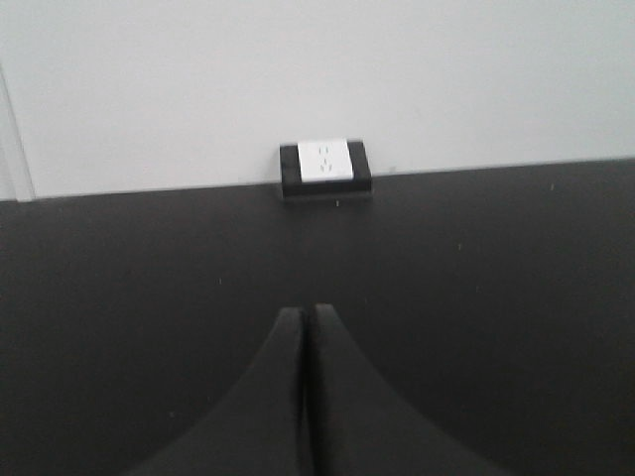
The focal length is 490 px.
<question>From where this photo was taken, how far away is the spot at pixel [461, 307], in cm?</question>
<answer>Its depth is about 49.4 cm.</answer>
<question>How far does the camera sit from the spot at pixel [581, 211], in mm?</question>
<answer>The depth is 700 mm.</answer>
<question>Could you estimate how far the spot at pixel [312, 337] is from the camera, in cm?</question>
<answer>That's 10.0 cm.</answer>
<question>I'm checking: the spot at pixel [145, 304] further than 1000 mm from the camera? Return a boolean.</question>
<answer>False</answer>
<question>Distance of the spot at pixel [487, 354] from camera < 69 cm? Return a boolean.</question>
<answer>True</answer>
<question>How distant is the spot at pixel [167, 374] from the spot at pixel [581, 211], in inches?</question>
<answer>Close to 23.5 in.</answer>
